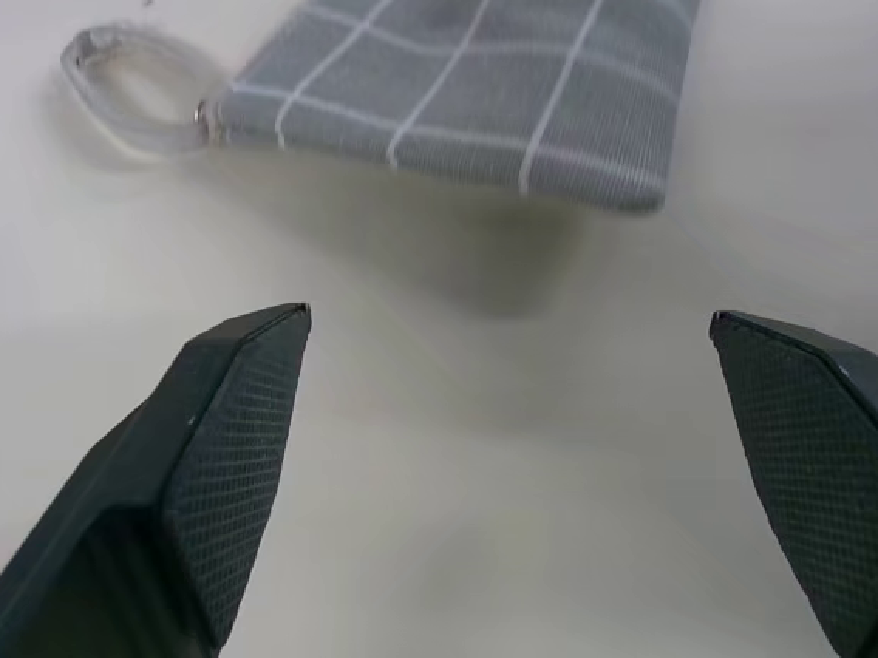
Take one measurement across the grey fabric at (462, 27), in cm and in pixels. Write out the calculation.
True size ≈ 12.7 cm
Edges: (311, 1), (685, 66)
Size in pixels = √((685 − 311)² + (66 − 1)²) = 380 px
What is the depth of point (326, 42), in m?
0.197
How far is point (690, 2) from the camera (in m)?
0.196
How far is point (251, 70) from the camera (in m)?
0.192
